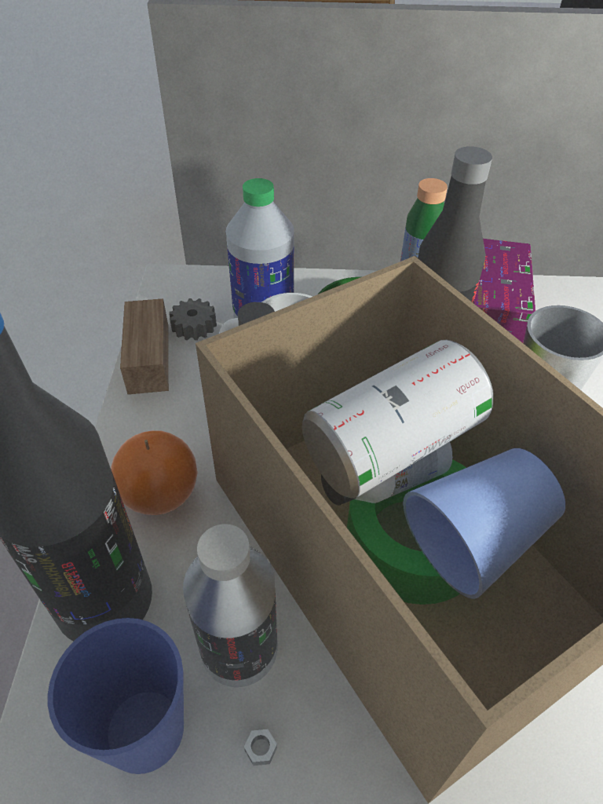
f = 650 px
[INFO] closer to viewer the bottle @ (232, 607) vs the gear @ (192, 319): the bottle
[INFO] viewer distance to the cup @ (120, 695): 0.450 metres
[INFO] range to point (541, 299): 0.765 metres
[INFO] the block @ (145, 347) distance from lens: 0.648 metres
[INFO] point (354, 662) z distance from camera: 0.438 metres
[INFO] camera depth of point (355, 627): 0.405 metres
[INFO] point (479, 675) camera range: 0.473 metres
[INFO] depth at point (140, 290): 0.768 metres
